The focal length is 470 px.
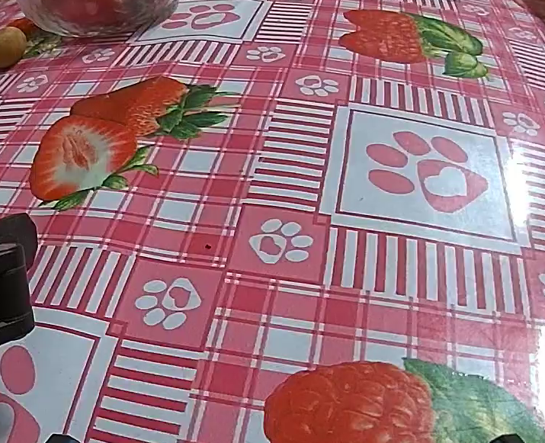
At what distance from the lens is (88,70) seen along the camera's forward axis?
0.776 ft

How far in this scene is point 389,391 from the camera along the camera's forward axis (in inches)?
4.54

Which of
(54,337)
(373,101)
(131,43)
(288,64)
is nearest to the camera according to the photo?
(54,337)

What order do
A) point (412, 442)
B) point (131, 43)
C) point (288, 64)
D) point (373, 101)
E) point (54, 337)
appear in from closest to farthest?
point (412, 442)
point (54, 337)
point (373, 101)
point (288, 64)
point (131, 43)

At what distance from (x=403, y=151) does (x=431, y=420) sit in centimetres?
10.8

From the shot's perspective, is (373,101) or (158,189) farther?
(373,101)

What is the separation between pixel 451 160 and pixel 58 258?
152 millimetres

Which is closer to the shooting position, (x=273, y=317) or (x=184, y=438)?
(x=184, y=438)

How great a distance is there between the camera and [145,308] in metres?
0.134

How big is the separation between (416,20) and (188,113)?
16.8 cm

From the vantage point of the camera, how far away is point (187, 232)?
0.155m

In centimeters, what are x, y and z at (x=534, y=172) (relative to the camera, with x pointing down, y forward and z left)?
(-2.5, 17.5, -10.9)

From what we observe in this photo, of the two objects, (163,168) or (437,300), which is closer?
(437,300)

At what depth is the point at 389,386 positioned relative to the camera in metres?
0.116

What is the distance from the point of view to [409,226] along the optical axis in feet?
0.507

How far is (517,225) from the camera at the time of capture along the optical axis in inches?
6.12

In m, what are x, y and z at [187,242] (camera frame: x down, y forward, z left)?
(0.007, 0.151, 0.028)

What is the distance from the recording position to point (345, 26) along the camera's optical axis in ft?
0.853

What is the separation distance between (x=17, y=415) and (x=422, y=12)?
12.34 inches

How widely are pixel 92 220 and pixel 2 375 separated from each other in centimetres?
6.2

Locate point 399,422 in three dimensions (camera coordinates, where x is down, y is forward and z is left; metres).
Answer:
(0.051, 0.109, -0.033)

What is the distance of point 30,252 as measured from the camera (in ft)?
0.475

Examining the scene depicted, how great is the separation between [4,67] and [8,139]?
8.9cm
